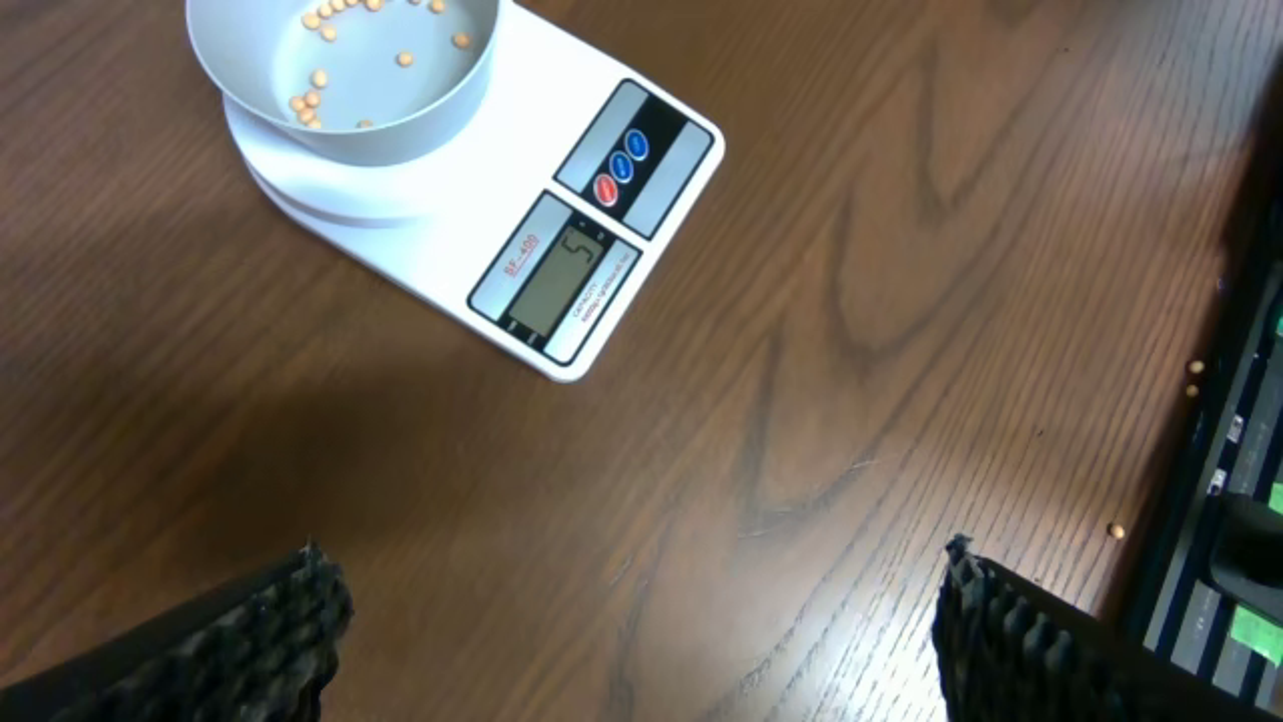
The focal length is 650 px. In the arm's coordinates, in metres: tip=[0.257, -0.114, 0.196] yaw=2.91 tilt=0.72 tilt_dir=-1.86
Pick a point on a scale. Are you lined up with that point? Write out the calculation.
Scale: pixel (518, 227)
Where the gripper would land if lowered vertically: (618, 555)
Error right in the image ~ -0.050 m
Error up in the image ~ 0.145 m
Image right, in the arm's axes = (cos(yaw), sin(yaw)) = (cos(2.91), sin(2.91)) = (-0.973, 0.230)
Image up, in the arm's axes = (-sin(yaw), cos(yaw)) = (-0.230, -0.973)
Move = error right * image right + error up * image up = -0.050 * (-0.973, 0.230) + 0.145 * (-0.230, -0.973) = (0.015, -0.153) m
Target = tip + move = (0.257, -0.114) + (0.015, -0.153) = (0.272, -0.267) m
Length of the move = sqrt(0.015**2 + (-0.153)**2) = 0.154 m
Lined up (within 0.02 m)? 0.154 >= 0.02, so no
